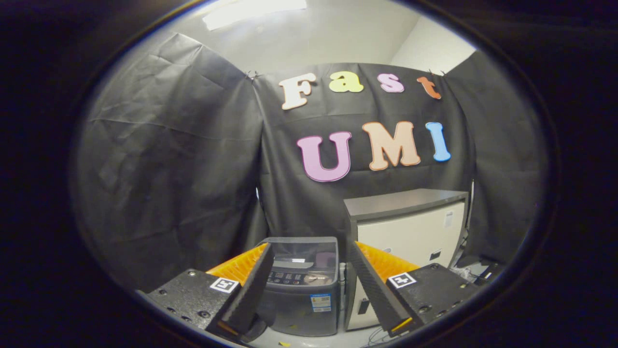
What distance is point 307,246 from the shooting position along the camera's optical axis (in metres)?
0.594

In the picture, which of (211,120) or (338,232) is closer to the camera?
(211,120)

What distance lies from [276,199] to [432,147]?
0.977m

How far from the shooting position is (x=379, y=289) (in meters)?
0.064

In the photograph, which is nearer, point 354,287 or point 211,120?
point 354,287

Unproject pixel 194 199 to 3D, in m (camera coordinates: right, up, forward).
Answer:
(-0.429, -0.079, 0.456)

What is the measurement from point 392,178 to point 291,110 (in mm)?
734

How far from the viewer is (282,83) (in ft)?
2.935

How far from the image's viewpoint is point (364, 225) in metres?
0.334

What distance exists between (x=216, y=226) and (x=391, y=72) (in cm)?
150.6

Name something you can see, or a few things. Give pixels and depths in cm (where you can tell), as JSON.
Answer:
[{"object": "washing machine", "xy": [301, 285], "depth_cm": 35.0}, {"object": "black cloth wall", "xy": [169, 168]}, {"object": "white cabinet", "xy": [410, 237], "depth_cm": 31.8}]

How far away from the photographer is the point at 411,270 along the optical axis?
0.243 feet

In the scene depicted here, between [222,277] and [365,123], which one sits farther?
[365,123]

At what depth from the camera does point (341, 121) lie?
2.678 ft

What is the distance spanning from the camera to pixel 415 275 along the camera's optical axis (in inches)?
2.37

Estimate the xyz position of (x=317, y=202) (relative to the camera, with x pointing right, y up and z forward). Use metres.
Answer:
(0.025, -0.133, 0.816)

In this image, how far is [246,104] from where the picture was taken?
0.810 m

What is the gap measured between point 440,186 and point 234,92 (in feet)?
4.419
